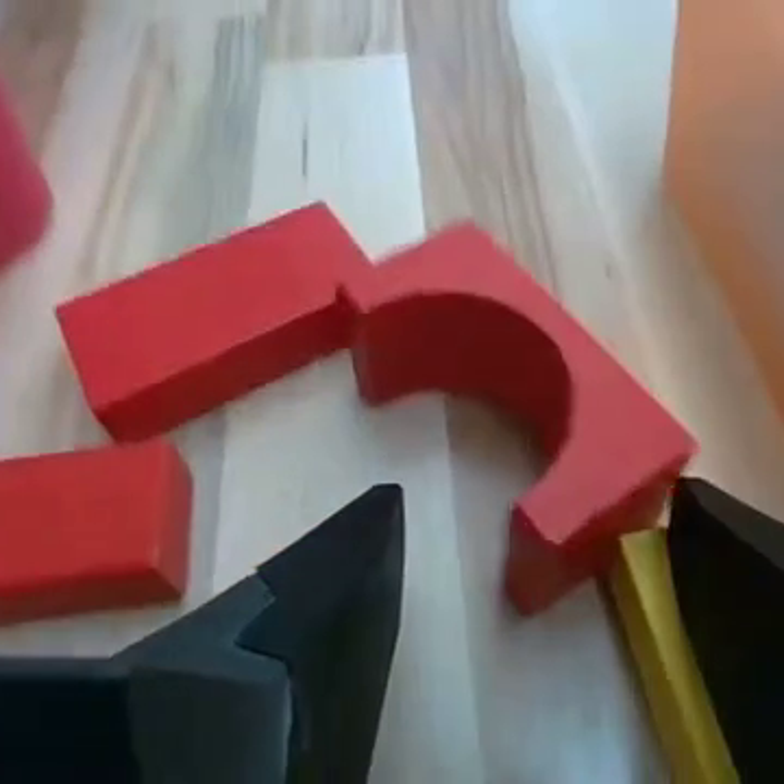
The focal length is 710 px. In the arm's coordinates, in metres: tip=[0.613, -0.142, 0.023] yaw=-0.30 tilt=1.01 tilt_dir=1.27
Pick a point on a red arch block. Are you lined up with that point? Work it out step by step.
Red arch block: pixel (510, 373)
Spot straight below the gripper: (533, 516)
Error right in the picture ≈ -0.002 m
Error up in the picture ≈ 0.031 m
Picture right, in the arm's axes = (cos(yaw), sin(yaw)) = (cos(-0.30), sin(-0.30)) = (0.955, -0.296)
Picture up, in the arm's axes = (-sin(yaw), cos(yaw)) = (0.296, 0.955)
Move = error right × picture right + error up × picture up = -0.002 × (0.955, -0.296) + 0.031 × (0.296, 0.955) = (0.007, 0.030) m
Target = tip + move = (0.613, -0.142) + (0.007, 0.030) = (0.620, -0.112) m
Length of the move = √(0.007² + 0.030²) = 0.031 m
Lined up (within 0.02 m)? 0.031 ≥ 0.02, so no
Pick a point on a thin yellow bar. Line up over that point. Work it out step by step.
Thin yellow bar: pixel (665, 652)
Spot straight below the gripper: (533, 516)
Error right in the picture ≈ 0.017 m
Error up in the picture ≈ -0.021 m
Picture right, in the arm's axes = (cos(yaw), sin(yaw)) = (cos(-0.30), sin(-0.30)) = (0.955, -0.296)
Picture up, in the arm's axes = (-sin(yaw), cos(yaw)) = (0.296, 0.955)
Move = error right × picture right + error up × picture up = 0.017 × (0.955, -0.296) + (-0.021) × (0.296, 0.955) = (0.010, -0.025) m
Target = tip + move = (0.613, -0.142) + (0.010, -0.025) = (0.623, -0.167) m
Length of the move = √(0.010² + (-0.025)²) = 0.027 m
Lined up already (within 0.02 m)? 0.027 ≥ 0.02, so no
